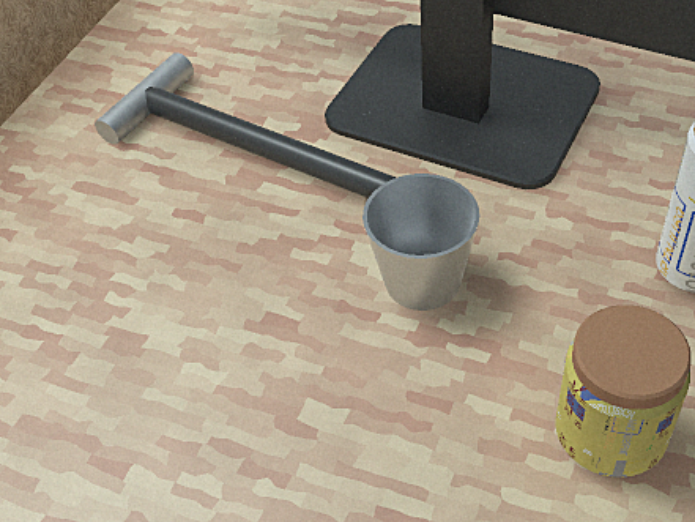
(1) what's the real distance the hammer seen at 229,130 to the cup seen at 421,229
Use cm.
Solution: 21.1 cm
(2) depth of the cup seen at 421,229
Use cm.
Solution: 73.3 cm
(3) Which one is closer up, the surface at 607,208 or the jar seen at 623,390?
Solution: the jar seen at 623,390
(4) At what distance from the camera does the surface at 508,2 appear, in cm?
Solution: 75.9 cm
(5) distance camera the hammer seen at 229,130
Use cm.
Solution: 83.3 cm
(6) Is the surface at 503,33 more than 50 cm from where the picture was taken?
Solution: yes
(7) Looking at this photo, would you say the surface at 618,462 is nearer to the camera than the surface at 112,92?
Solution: yes
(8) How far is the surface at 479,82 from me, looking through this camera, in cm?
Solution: 79.8 cm
